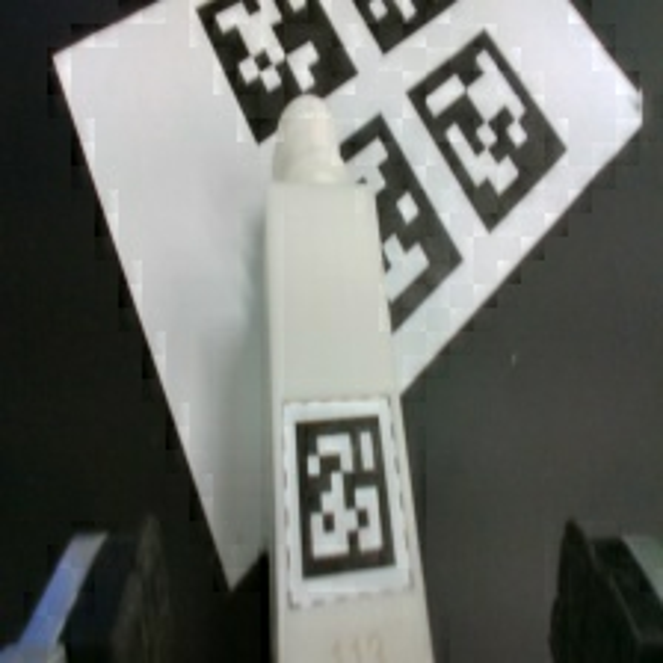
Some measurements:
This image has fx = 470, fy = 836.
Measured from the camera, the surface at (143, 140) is 16.7 cm away.
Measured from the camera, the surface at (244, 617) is 12.0 cm away.
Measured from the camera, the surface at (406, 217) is 17.1 cm away.
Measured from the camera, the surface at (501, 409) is 15.0 cm away.
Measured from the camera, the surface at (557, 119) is 19.9 cm away.
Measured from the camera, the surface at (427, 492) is 13.7 cm away.
